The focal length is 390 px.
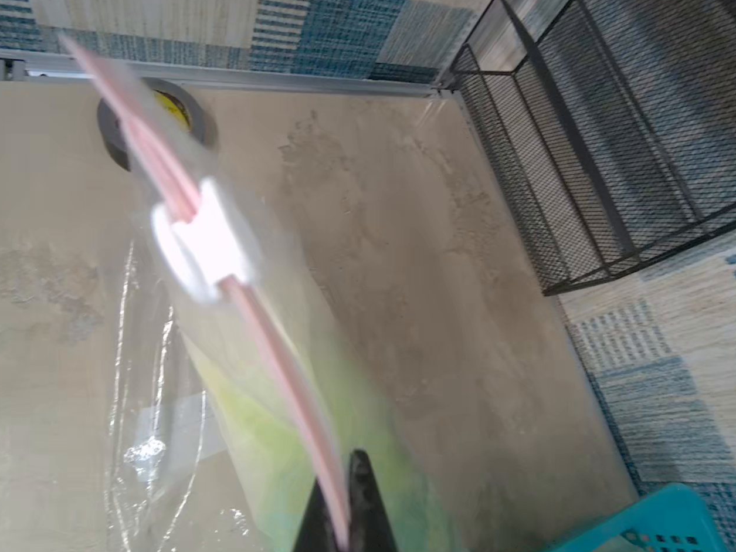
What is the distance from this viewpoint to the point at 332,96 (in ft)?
1.87

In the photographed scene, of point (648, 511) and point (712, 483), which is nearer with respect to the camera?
point (648, 511)

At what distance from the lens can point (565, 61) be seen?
549 mm

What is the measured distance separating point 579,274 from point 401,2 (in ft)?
1.45

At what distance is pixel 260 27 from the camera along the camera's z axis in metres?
0.53

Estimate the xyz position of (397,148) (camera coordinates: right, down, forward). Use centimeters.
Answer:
(4.1, -17.7, 58.4)

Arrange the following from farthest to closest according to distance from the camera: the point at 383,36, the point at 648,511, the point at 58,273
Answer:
the point at 383,36
the point at 648,511
the point at 58,273

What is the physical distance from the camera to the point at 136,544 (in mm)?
313

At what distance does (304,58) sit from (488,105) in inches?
11.96

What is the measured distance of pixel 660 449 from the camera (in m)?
0.52

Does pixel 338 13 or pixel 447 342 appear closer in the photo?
pixel 447 342

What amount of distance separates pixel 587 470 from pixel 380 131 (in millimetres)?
501

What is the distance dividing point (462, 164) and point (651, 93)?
240 mm

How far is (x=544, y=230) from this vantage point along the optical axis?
0.60m

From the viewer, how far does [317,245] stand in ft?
1.55

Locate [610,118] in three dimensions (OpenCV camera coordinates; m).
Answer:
(0.304, -0.187, 0.513)

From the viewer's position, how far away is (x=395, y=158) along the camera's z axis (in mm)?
576

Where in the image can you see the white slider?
[207, 242]
